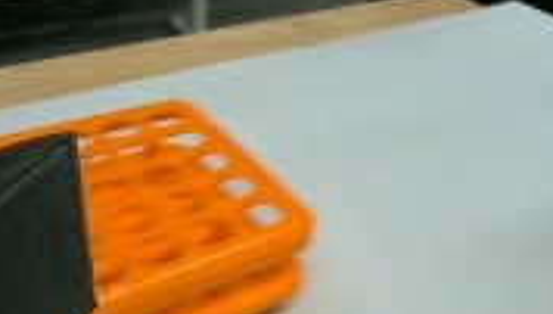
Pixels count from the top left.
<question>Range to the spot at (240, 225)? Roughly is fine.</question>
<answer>276 millimeters</answer>
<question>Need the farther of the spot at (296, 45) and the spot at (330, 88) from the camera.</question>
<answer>the spot at (296, 45)</answer>
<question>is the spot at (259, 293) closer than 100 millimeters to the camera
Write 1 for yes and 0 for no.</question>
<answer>0</answer>
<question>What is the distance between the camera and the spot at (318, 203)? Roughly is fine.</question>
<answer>373 millimeters</answer>
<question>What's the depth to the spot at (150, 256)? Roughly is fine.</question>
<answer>264 millimeters</answer>
